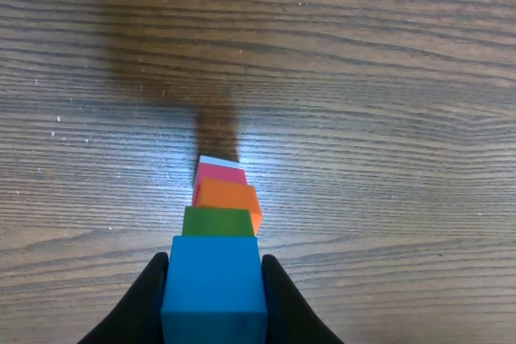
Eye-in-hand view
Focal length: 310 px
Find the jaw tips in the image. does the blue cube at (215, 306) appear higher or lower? lower
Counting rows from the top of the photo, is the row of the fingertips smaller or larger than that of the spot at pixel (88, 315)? smaller
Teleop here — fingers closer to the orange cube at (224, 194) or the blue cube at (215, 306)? blue cube
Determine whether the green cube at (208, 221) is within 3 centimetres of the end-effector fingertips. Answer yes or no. yes
